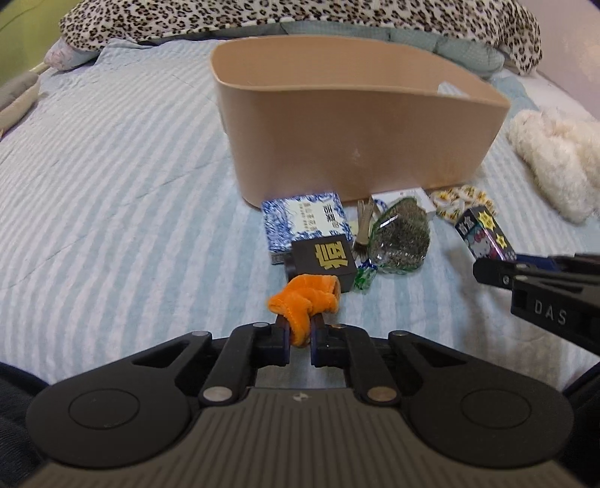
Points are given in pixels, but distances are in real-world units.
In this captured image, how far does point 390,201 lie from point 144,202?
227 mm

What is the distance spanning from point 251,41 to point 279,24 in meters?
0.466

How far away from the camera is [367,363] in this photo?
73 millimetres

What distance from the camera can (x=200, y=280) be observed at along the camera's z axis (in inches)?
7.68

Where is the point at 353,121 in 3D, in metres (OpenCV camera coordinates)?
(0.035, -0.083, 0.175)

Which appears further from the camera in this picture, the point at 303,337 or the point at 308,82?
the point at 308,82

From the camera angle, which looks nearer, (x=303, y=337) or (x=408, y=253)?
(x=303, y=337)

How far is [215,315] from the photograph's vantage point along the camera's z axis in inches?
7.15

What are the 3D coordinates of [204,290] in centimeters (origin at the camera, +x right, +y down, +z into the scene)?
(-7.0, 3.3, 19.1)

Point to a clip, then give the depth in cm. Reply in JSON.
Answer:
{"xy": [364, 225], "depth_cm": 22.7}

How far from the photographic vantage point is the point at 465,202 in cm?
24.5

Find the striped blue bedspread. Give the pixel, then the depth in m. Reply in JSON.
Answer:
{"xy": [113, 180], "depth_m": 0.250}

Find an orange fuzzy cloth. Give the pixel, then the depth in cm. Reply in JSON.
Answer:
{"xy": [306, 300], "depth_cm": 13.0}

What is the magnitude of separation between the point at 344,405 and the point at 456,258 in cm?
21.6

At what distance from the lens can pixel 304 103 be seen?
0.512ft

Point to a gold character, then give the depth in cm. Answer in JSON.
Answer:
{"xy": [324, 261], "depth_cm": 18.3}

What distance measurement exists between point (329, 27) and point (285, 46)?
449 mm

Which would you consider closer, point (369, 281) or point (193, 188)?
point (369, 281)

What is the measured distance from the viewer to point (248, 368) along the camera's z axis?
73 mm

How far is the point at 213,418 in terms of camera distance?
0.050 m

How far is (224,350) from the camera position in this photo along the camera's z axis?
8.0 centimetres

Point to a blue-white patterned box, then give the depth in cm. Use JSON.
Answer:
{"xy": [306, 220], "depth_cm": 21.0}
